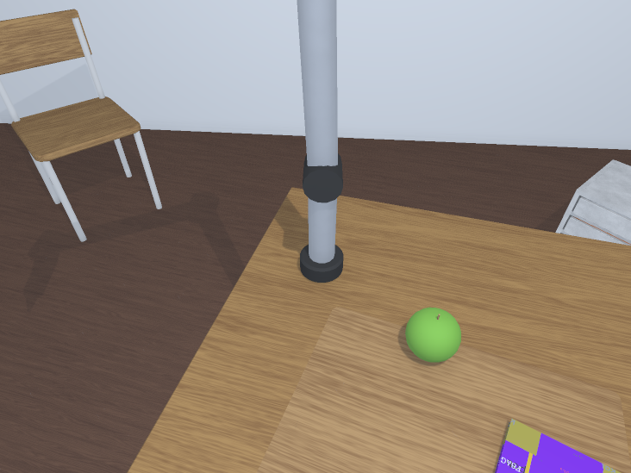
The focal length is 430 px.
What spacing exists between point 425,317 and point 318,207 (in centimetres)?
22.1

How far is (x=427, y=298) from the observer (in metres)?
0.707

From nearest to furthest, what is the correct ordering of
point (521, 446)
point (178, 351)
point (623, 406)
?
point (521, 446), point (623, 406), point (178, 351)

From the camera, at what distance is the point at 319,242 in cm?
68.8

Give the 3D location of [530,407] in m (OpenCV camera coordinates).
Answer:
(0.288, 0.228, 0.566)

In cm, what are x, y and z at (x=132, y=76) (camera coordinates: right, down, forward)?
(-110.6, -97.0, 261.1)

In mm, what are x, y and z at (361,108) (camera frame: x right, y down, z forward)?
(286, -788, 2626)

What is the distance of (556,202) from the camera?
2255 millimetres

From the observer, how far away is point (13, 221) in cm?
212.8

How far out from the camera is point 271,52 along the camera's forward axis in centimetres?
245.2

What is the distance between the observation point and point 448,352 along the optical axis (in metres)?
0.578

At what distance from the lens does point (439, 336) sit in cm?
57.3

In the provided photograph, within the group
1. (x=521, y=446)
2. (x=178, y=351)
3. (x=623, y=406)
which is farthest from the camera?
(x=178, y=351)

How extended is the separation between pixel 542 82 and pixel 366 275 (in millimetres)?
2286

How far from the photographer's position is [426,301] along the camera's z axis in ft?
2.306

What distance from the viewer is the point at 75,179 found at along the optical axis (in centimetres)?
240.3

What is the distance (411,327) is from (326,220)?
20.3 centimetres

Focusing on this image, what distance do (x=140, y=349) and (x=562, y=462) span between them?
1.436m

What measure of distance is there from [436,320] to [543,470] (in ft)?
0.681

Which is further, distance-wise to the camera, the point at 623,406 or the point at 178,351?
the point at 178,351

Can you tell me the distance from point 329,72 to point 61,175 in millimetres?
2412
